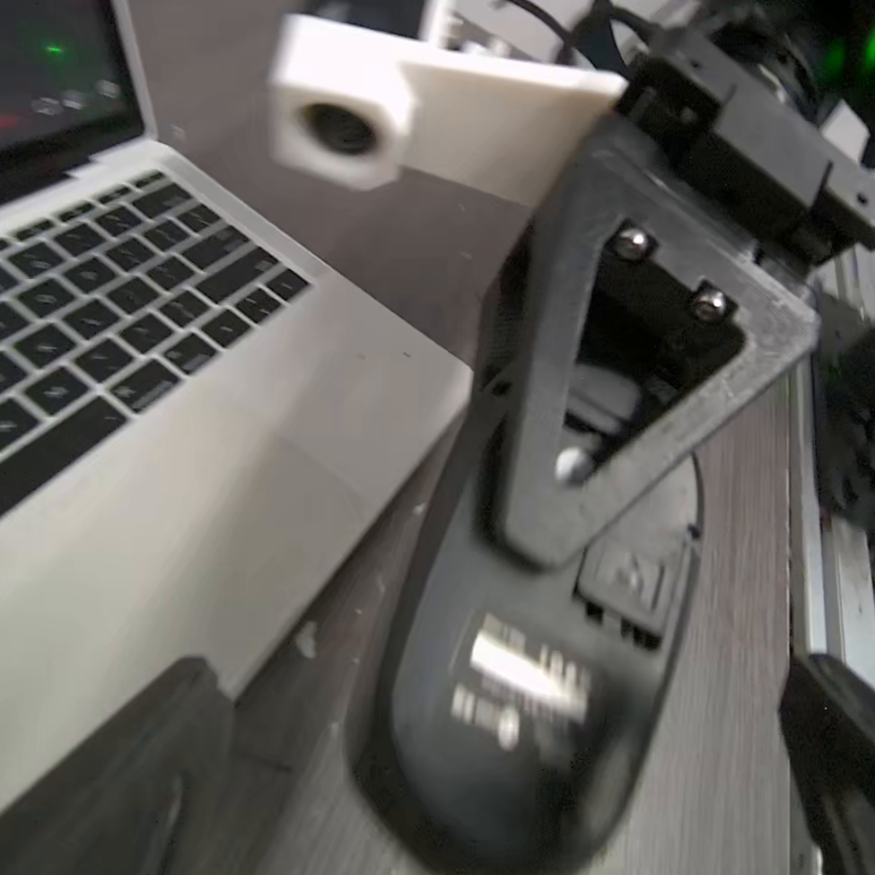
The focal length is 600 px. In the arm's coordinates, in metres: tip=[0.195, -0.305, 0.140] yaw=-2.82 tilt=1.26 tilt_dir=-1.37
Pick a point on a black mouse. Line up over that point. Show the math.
Black mouse: at (533, 674)
Spot straight below the gripper: (486, 699)
Error right in the picture: about 0.008 m
Error up in the picture: about 0.004 m
Picture right, in the arm's axes = (cos(yaw), sin(yaw)) = (cos(-2.82), sin(-2.82)) = (-0.949, -0.316)
Picture up, in the arm's axes = (-sin(yaw), cos(yaw)) = (0.316, -0.949)
Move = error right * picture right + error up * picture up = 0.008 * (-0.949, -0.316) + 0.004 * (0.316, -0.949) = (-0.006, -0.006) m
Goal = tip + move = (0.195, -0.305) + (-0.006, -0.006) = (0.189, -0.311) m
Distance to move = sqrt((-0.006)^2 + (-0.006)^2) = 0.008 m
Lined up already (within 0.02 m)? 0.008 < 0.02, so yes
